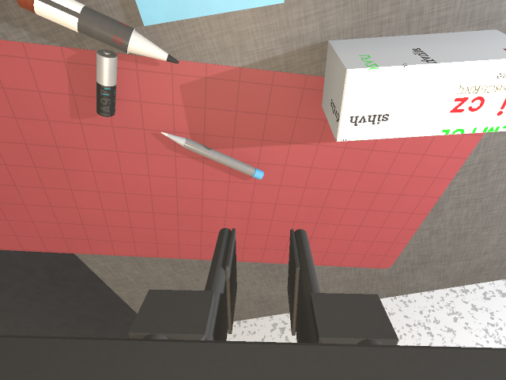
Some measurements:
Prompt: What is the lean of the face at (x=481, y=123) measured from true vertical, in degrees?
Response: 90

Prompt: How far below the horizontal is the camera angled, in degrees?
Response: 48

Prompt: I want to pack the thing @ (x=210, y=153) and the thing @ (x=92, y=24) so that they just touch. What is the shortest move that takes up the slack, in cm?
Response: 6.5

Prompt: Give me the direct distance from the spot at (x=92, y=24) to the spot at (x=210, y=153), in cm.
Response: 13.1

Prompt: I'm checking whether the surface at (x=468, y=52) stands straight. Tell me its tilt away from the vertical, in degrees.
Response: 0

